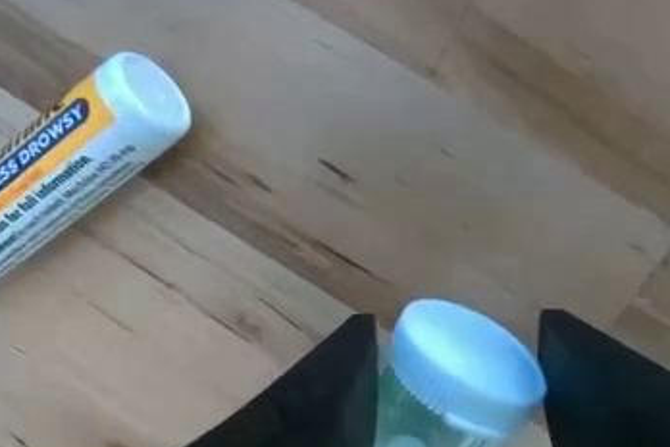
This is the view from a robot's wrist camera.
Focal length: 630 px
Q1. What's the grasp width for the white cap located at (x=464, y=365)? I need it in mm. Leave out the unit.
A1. 18

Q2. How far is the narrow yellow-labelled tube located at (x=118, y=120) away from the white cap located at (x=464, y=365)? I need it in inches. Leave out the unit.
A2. 2.7

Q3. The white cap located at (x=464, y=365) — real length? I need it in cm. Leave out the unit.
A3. 2.5

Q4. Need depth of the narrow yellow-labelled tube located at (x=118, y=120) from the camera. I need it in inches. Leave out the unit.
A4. 4.1

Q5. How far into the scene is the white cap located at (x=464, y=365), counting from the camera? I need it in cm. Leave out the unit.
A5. 9.7

